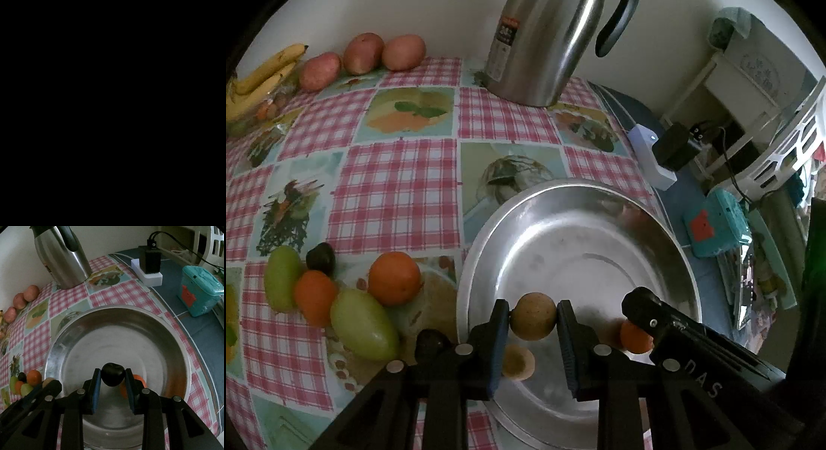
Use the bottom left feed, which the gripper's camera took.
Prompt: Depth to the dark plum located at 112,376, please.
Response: It's about 4.3 inches away.

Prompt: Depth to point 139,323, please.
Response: It's about 6.7 inches away.

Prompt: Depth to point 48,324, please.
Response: It's about 9.5 inches away.

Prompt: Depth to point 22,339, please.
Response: It's about 9.9 inches away.

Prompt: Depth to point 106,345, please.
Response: It's about 7.2 inches away.

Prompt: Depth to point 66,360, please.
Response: It's about 7.2 inches away.

